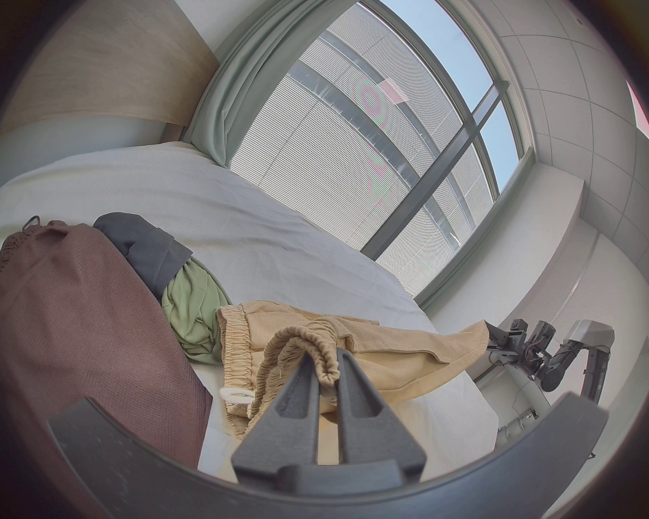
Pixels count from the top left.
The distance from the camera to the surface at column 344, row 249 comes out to 1098 millimeters.
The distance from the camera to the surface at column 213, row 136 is 671 millimeters.
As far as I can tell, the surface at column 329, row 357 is 66 millimeters from the camera.
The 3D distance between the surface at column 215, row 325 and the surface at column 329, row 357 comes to 184 millimeters.
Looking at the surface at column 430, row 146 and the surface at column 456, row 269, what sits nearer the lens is the surface at column 430, row 146.
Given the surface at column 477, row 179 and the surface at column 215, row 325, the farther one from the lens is the surface at column 477, row 179.
